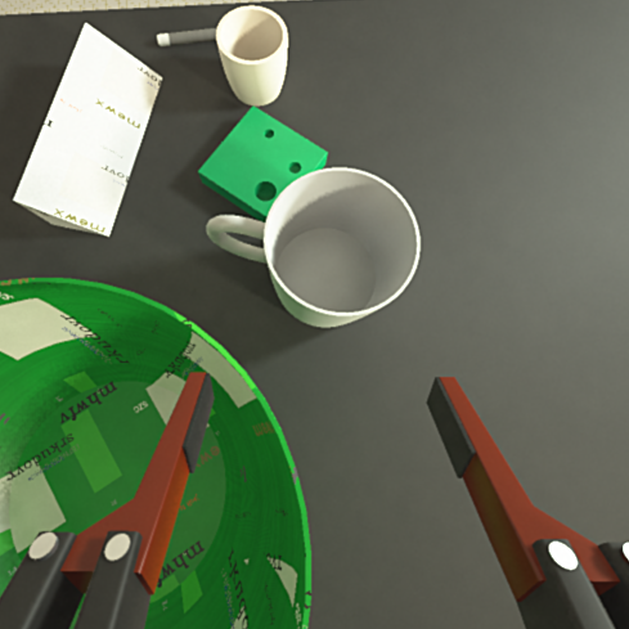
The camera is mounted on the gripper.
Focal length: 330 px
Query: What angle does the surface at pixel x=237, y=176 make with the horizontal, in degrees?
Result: 0
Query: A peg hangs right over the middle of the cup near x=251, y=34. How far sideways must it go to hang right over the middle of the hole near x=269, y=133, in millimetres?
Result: 62
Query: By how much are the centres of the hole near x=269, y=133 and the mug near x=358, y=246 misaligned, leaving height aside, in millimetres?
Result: 123
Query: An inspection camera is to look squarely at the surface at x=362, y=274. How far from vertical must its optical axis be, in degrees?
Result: 0
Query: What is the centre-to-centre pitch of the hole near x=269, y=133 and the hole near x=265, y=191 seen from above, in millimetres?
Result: 51
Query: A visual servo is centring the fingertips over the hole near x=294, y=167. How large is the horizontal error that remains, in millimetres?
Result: 162
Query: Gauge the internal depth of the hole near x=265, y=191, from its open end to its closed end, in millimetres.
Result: 13
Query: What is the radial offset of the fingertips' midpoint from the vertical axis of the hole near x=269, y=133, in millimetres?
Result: 193
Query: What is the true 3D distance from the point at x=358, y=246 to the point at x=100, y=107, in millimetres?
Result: 230
